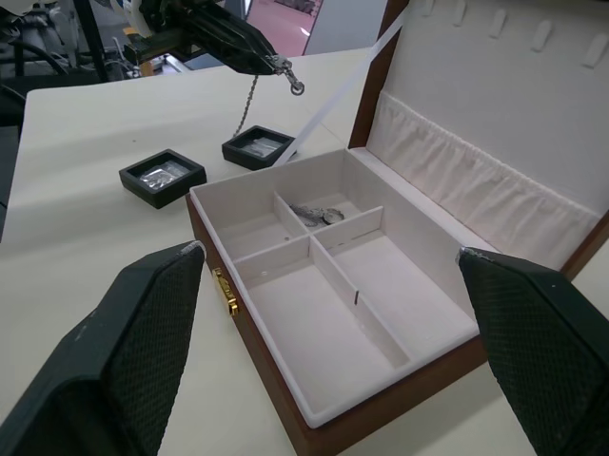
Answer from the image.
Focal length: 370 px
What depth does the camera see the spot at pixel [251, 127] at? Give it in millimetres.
491 mm
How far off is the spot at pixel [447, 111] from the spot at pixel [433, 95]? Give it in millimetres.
21 mm
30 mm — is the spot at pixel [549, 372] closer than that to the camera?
no
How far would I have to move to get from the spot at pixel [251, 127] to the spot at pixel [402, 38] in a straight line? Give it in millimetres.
229 mm
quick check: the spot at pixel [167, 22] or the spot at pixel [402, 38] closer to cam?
the spot at pixel [167, 22]
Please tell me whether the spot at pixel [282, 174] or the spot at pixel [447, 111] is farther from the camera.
the spot at pixel [282, 174]
